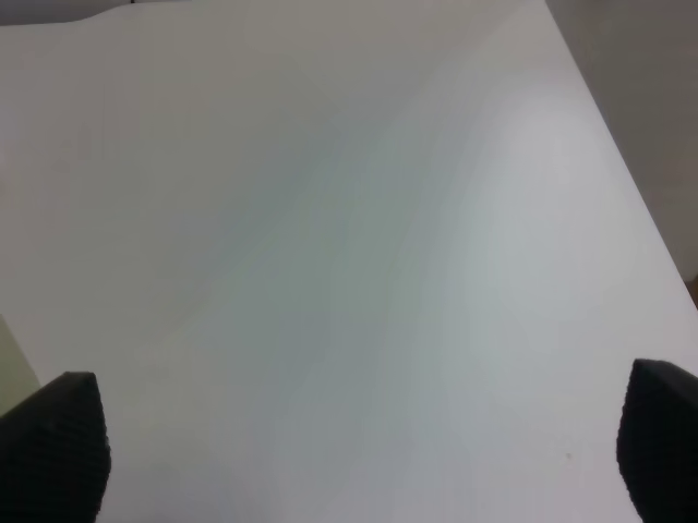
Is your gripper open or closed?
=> It is open, with its two fingers wide apart.
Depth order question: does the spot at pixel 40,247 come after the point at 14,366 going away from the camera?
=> yes
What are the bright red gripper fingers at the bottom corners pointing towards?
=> The fingers are black, not red.
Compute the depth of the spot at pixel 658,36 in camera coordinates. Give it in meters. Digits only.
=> 0.749
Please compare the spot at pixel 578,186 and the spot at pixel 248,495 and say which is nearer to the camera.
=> spot at pixel 248,495
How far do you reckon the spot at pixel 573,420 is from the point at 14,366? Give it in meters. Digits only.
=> 0.286
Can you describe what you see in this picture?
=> A mostly bare, pale, smooth surface fills the view, with a dark gripper finger at each lower corner and a greyish area beyond the surface's edge at the upper right.
